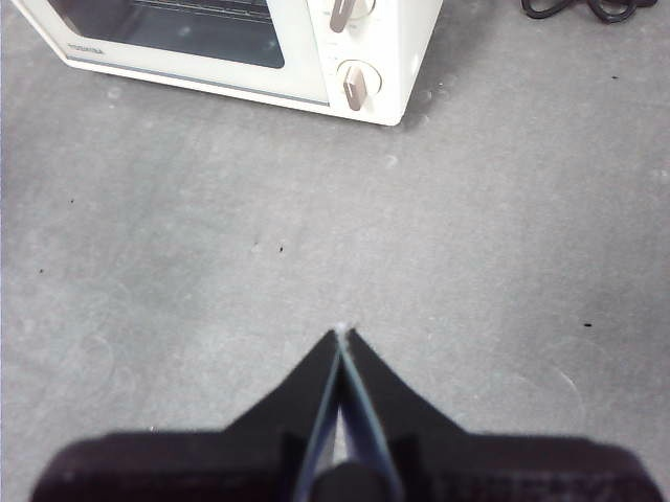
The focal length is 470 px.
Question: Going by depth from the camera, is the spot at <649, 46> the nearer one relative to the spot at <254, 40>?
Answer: no

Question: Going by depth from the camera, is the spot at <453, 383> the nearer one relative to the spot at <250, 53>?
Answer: yes

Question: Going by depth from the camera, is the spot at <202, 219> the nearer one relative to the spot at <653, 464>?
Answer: no

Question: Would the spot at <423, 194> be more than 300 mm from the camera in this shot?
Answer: yes

